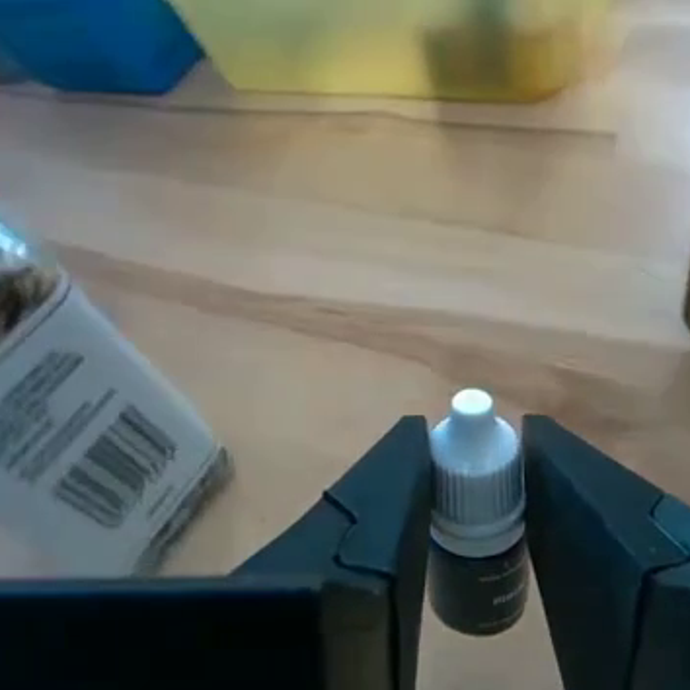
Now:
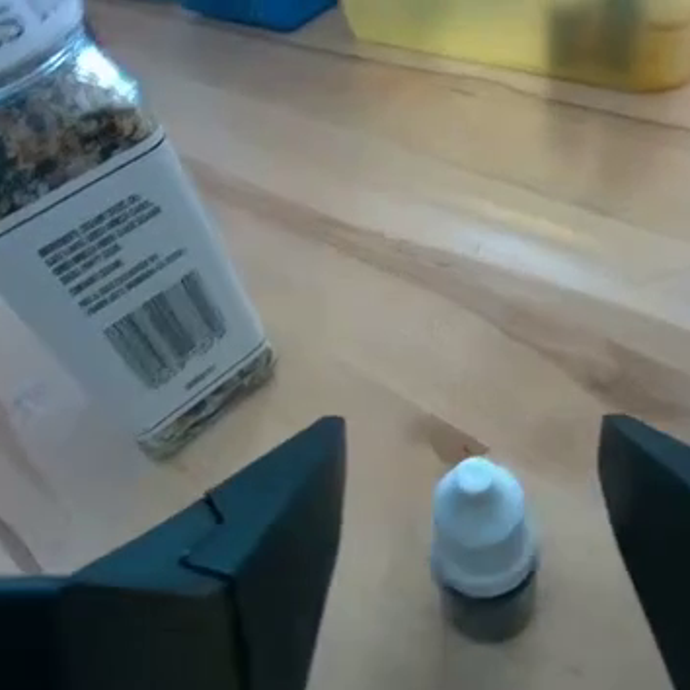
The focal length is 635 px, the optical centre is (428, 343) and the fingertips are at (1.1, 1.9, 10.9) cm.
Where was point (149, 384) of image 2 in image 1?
[110, 525]
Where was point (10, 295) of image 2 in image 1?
out of view
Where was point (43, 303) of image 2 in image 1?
out of view
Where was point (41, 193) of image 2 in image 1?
out of view
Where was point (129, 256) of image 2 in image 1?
[59, 413]
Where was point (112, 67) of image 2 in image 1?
out of view
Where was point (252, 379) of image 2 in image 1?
[213, 483]
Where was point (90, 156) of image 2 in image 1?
out of view
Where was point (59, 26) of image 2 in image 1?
out of view
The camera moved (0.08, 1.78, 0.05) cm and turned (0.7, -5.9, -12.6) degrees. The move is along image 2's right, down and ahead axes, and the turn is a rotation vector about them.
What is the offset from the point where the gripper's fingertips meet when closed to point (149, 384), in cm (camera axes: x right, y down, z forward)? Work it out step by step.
Same point in image 1: (110, 525)
Lens distortion: small
Corrected for the turn = (110, 525) rotated by (-0.7, 5.9, 12.6) degrees = (156, 461)
Shift in y = 461 - 384 = 77 px
Pixels from centre = 461 - 343 = 118 px
Depth = (focal length * move down - pixels from centre * move ahead) / shift = (635 * 1.78 - 118 * 0.05) / 77 = (1130.3 - 5.9) / 77 = 1124.4 / 77 = 14.6 cm
Right of the camera = (x - centre x) * depth / focal length = (149 - 428) * 14.6 / 635 = -6.4 cm
Down from the camera = (y - centre y) * depth / focal length = (384 - 343) * 14.6 / 635 = 0.9 cm
From the fingertips = (right, down, depth) - fingertips = (-6.4, 0.9, 14.6) - (1.1, 1.9, 10.9) = (-7.5, -1.0, 3.7) cm
Would closing now pinch that exact spot? no
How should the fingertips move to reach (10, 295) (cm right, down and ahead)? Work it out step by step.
Same point in image 1: out of view, so can't triangulate
Depth by eye ~ 11.5 cm
Right of the camera = (x - centre x) * depth / focal length = (10 - 428) * 11.5 / 635 = -7.6 cm
Down from the camera = (y - centre y) * depth / focal length = (295 - 343) * 11.5 / 635 = -0.9 cm
From the fingertips = (right, down, depth) - fingertips = (-7.6, -0.9, 11.5) - (1.1, 1.9, 10.9) = (-8.7, -2.8, 0.6) cm
Would closing now pinch that exact spot? no
